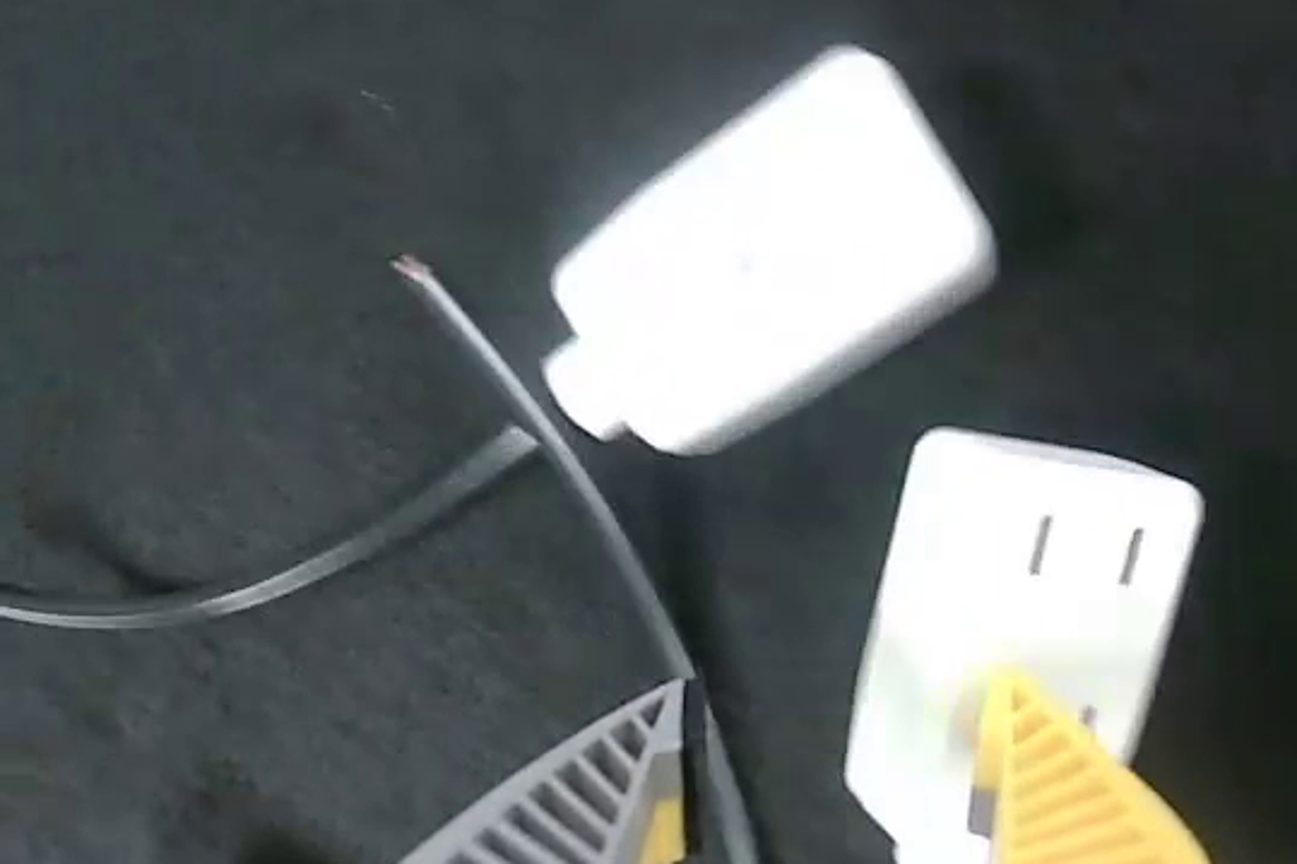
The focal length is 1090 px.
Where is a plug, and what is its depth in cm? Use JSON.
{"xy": [821, 229], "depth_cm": 12.9}
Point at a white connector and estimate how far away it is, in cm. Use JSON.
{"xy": [1035, 554], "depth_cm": 12.2}
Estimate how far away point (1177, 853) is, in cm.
9.5
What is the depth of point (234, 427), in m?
0.175
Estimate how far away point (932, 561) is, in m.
0.126
